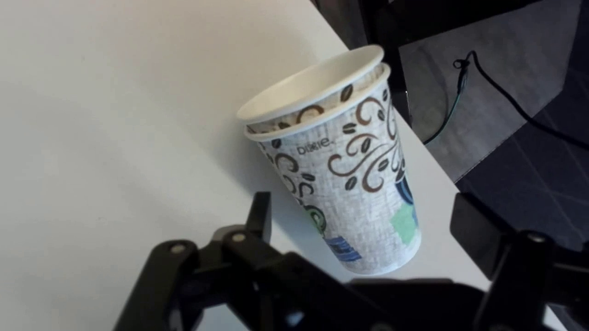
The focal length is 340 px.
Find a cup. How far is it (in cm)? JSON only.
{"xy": [328, 140], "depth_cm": 16.4}
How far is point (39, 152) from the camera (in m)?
0.225
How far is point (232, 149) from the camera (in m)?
0.238
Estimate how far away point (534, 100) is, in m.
1.104
